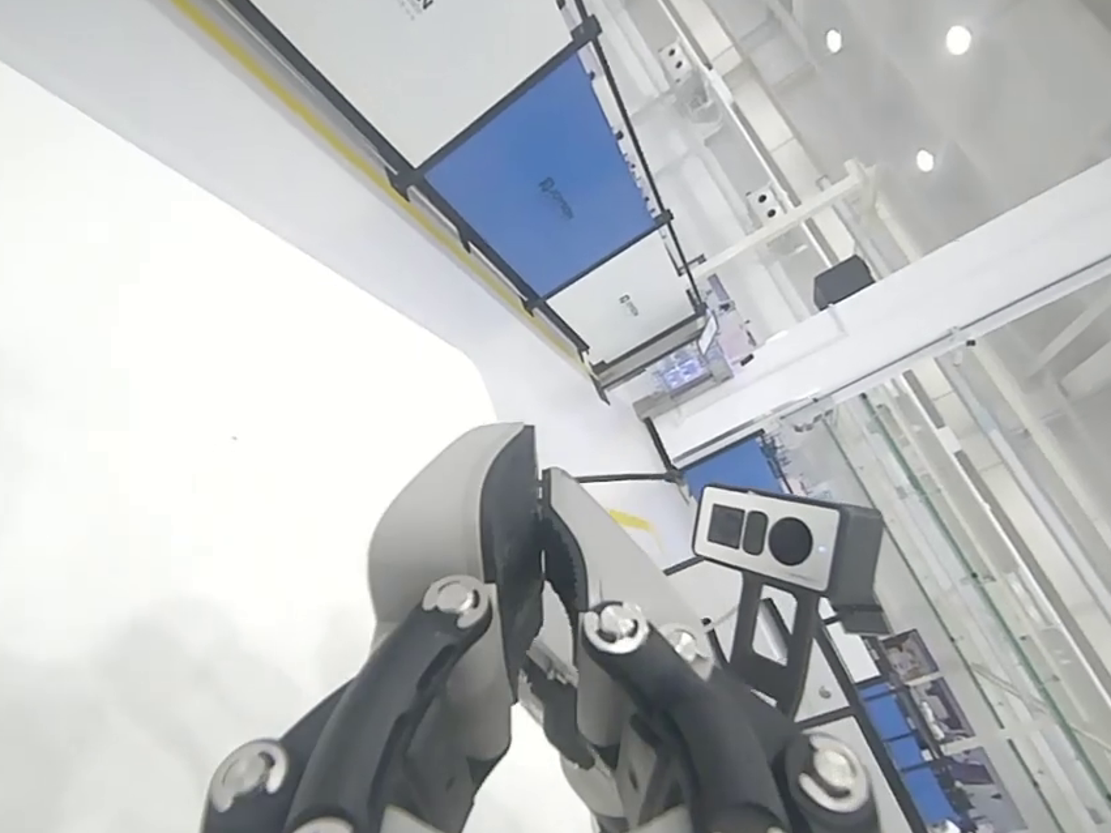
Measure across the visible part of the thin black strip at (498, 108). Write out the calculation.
Real size: about 73.1 cm
Edge pixels: (429, 170), (597, 23)
Size in the image = sqrt((597 - 429)^2 + (170 - 23)^2) = 223 px
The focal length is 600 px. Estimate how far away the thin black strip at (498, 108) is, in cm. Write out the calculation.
Distance = focal length * real size / size in the image = 600 * 73.1 / 223 = 196.7 cm
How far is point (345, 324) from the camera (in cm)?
52.7
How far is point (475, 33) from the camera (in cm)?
180.2
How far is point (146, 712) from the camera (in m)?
0.251
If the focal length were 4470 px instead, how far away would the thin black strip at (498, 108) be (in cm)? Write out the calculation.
Distance = focal length * real size / size in the image = 4470 * 73.1 / 223 = 1465.3 cm
